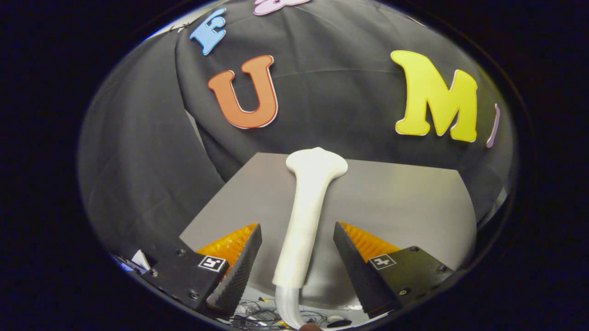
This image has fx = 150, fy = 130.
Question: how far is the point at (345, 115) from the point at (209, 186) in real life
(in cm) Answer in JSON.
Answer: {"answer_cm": 70}

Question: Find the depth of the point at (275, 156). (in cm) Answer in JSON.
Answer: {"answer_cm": 32}

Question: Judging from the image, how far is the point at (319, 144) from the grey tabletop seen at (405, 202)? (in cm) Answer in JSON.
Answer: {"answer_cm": 32}

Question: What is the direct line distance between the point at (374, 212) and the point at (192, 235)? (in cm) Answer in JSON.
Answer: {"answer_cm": 28}

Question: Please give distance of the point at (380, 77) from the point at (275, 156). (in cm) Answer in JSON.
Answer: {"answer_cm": 35}

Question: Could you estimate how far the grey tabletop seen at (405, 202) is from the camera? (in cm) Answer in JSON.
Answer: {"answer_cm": 17}

